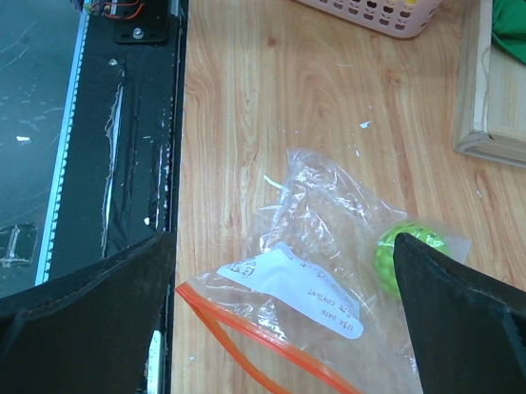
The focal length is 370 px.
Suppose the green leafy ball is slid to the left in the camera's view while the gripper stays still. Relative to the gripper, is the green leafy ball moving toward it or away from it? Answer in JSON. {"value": "toward it"}
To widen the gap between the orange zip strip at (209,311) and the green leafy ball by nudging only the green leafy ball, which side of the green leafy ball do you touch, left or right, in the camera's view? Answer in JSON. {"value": "left"}
